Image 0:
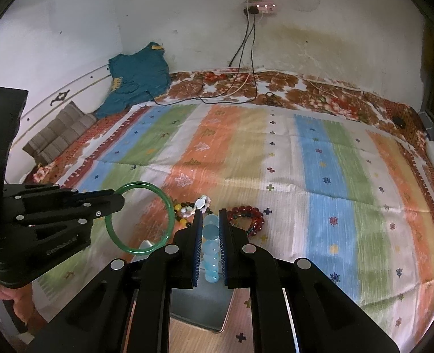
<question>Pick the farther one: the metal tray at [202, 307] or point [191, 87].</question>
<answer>point [191, 87]</answer>
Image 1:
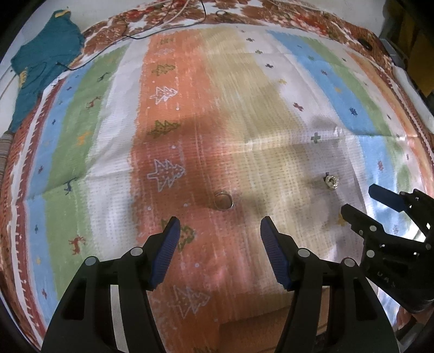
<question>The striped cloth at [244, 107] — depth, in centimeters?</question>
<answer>roughly 20.7 cm</answer>
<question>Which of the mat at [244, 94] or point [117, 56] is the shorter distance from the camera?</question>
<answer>the mat at [244, 94]</answer>
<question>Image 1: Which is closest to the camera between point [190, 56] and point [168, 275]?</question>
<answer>point [168, 275]</answer>
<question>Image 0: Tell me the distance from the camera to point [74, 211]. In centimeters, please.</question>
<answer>roughly 9.5 cm</answer>
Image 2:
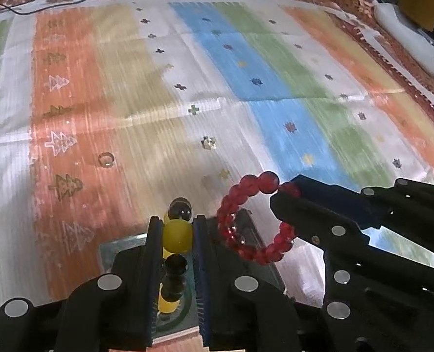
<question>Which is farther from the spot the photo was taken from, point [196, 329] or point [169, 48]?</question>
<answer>point [169, 48]</answer>
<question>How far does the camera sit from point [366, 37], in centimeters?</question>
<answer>roughly 80.2 cm</answer>
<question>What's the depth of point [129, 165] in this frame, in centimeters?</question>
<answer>roughly 35.6 cm</answer>
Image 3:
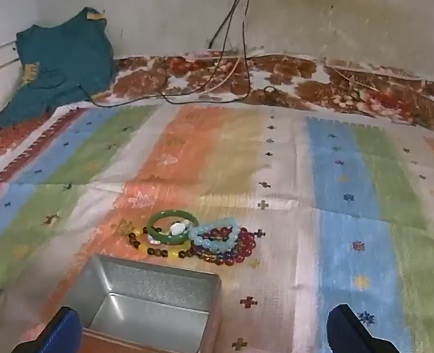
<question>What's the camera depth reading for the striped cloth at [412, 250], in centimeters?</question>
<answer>roughly 37.9 cm</answer>
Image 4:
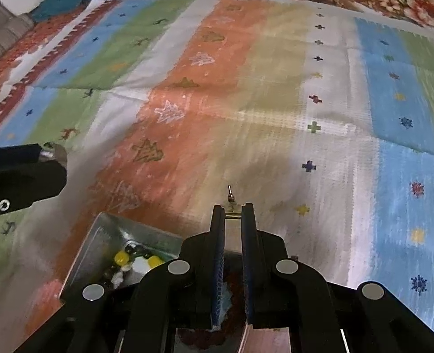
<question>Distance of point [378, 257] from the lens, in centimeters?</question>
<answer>roughly 23.2 cm</answer>
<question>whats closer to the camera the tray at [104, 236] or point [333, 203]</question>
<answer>the tray at [104, 236]</answer>
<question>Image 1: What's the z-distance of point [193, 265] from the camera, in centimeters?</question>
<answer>roughly 14.4 cm</answer>
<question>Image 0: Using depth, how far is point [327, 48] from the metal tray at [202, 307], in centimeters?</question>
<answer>roughly 111.8 cm</answer>
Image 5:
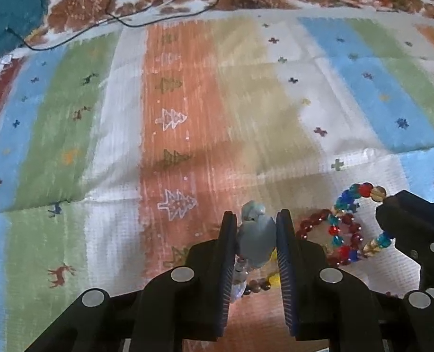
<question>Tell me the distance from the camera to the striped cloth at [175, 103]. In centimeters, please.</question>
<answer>roughly 39.9 cm</answer>
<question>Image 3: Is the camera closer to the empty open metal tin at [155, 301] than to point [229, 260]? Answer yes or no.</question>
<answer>yes</answer>
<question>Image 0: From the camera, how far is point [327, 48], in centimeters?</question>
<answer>roughly 59.7 cm</answer>
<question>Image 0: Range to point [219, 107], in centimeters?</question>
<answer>roughly 64.4 cm</answer>
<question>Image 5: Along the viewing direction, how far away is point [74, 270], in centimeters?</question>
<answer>roughly 27.0 cm</answer>
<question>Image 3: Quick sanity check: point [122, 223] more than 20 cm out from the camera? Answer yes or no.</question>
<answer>yes</answer>
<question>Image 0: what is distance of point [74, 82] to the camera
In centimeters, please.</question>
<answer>roughly 65.6 cm</answer>
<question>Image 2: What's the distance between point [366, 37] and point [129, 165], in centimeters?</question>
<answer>roughly 85.2 cm</answer>
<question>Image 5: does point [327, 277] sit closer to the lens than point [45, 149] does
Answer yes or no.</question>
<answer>yes</answer>
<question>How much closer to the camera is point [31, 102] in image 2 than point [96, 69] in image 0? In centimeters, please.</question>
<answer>39.7 cm</answer>
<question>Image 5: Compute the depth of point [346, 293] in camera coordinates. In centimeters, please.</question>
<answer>roughly 6.8 cm</answer>
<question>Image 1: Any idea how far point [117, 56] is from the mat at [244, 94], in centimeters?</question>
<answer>roughly 33.8 cm</answer>
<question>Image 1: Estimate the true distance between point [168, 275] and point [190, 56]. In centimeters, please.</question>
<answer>roughly 33.9 cm</answer>
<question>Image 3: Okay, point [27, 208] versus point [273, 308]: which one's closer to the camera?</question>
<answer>point [273, 308]</answer>
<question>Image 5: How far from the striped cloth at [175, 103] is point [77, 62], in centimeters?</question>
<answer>roughly 24.8 cm</answer>
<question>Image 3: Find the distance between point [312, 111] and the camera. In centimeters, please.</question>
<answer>roughly 79.2 cm</answer>
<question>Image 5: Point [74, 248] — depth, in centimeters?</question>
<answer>roughly 28.3 cm</answer>
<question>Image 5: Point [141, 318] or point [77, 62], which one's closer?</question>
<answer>point [141, 318]</answer>
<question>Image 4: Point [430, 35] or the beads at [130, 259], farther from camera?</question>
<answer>point [430, 35]</answer>
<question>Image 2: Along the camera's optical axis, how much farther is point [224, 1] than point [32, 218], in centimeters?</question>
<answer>roughly 42.2 cm</answer>
